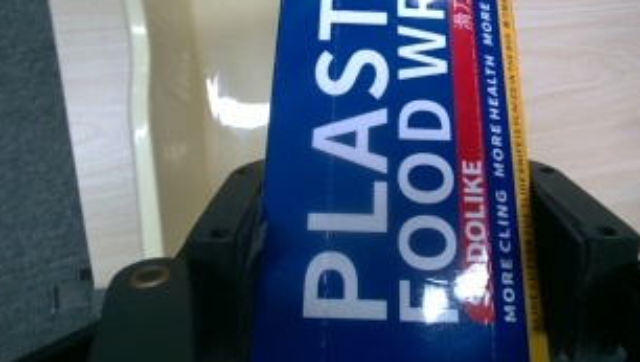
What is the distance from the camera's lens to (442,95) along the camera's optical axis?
9.3 centimetres

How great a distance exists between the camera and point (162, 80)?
0.269 metres

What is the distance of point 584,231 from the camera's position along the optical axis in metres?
0.071

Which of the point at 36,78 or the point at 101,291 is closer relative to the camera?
the point at 101,291

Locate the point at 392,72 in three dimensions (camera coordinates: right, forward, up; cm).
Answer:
(1.5, 9.5, 2.3)

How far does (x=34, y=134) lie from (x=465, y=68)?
1.128 meters

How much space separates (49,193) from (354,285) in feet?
3.655

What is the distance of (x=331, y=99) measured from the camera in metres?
0.094

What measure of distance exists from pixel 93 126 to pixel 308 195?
13.66 inches

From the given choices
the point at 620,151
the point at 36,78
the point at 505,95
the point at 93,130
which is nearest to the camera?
the point at 505,95

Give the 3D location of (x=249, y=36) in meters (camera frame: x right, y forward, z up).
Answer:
(-0.060, 0.389, 0.124)

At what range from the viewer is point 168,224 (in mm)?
249

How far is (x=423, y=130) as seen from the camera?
91 millimetres

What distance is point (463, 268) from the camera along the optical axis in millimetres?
82

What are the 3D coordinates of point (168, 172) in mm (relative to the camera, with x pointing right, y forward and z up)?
(-85, 262, 5)

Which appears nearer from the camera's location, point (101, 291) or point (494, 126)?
point (494, 126)

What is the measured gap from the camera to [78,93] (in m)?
0.377

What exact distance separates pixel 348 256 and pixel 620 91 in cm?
47.0

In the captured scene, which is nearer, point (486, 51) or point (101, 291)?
point (486, 51)

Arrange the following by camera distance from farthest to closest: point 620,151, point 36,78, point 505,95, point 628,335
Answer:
point 36,78
point 620,151
point 505,95
point 628,335

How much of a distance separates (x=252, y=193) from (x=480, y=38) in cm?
6.1

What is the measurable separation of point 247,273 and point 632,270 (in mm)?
63

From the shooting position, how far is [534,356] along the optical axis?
78 mm
